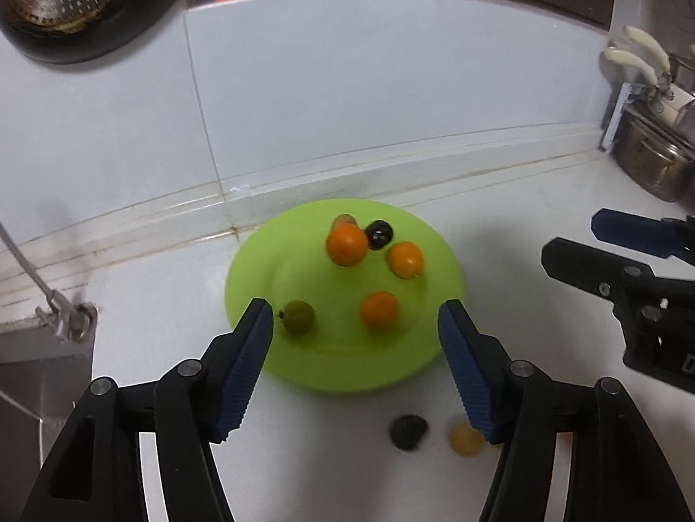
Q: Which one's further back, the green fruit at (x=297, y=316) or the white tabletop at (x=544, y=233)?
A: The white tabletop
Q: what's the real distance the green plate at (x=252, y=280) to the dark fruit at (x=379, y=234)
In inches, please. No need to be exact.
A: 5 inches
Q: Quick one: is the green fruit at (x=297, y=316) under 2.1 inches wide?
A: Yep
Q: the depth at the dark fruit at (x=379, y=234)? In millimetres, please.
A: 320 millimetres
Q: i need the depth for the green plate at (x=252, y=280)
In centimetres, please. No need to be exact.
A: 29 centimetres
